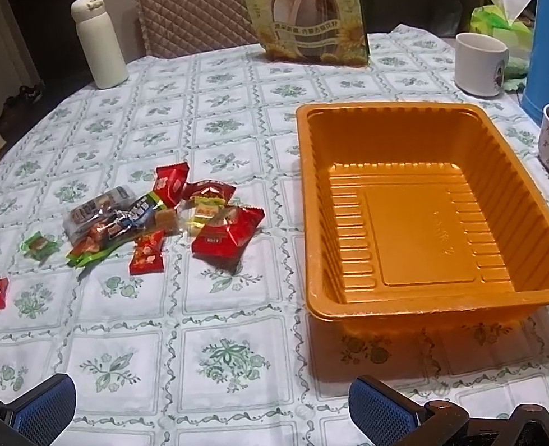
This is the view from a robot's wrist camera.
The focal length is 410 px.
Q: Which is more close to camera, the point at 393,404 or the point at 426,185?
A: The point at 393,404.
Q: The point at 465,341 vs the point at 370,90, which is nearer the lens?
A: The point at 465,341.
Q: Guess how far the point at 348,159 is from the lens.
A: Approx. 464 mm.
